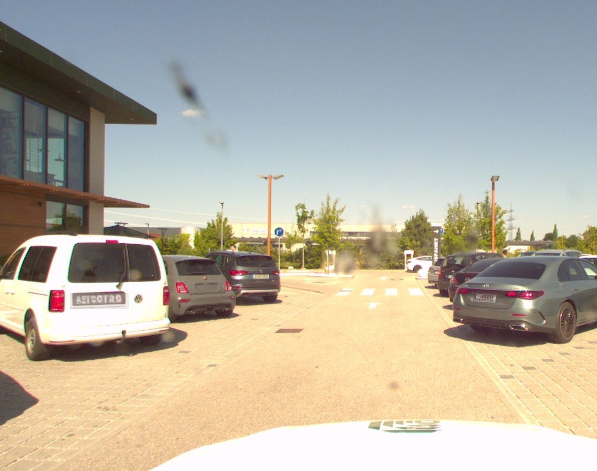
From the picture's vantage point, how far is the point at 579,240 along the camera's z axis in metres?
55.8

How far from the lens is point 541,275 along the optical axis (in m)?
6.73

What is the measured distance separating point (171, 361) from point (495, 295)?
5.15 meters

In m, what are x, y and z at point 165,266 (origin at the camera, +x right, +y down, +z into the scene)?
(-2.04, 0.51, 7.82)

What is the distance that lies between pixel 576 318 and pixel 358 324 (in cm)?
441

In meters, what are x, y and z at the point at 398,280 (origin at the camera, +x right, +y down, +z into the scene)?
(5.47, 2.37, 23.13)

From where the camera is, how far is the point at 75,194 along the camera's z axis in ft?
73.9

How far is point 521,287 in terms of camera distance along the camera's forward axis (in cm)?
647

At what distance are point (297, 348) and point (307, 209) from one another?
1352 inches

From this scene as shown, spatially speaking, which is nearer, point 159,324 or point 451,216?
point 159,324

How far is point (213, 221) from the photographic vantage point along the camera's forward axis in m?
49.7

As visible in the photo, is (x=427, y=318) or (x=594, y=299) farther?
(x=427, y=318)

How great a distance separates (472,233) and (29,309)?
2265 centimetres

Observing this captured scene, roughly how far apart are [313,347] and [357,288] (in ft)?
41.7

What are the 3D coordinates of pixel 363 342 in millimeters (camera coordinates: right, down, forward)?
(1162, 1841, 7530)

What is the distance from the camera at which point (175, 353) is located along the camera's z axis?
7.50m

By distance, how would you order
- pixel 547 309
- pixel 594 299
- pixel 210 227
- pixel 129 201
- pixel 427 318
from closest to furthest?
1. pixel 547 309
2. pixel 594 299
3. pixel 427 318
4. pixel 129 201
5. pixel 210 227

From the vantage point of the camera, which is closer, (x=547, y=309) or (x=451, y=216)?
(x=547, y=309)

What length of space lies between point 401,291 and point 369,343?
1042 cm

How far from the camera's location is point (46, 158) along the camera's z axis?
75.5 feet

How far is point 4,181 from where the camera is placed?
1909 cm

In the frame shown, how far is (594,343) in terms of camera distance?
6293 millimetres

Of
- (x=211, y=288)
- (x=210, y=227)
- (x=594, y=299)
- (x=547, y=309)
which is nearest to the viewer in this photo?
(x=547, y=309)
